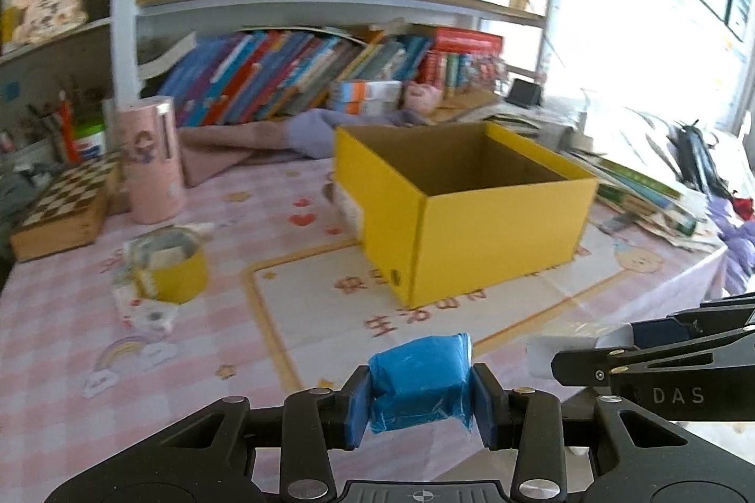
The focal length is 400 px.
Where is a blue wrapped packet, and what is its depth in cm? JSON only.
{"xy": [421, 386], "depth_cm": 13.2}
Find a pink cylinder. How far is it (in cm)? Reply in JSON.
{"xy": [153, 159], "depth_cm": 40.2}
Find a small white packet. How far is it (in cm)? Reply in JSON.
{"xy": [148, 318], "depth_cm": 29.6}
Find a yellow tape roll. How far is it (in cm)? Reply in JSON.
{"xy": [169, 267], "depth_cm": 31.4}
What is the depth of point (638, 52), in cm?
142.5
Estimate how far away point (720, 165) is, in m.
1.792
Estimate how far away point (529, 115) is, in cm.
77.1
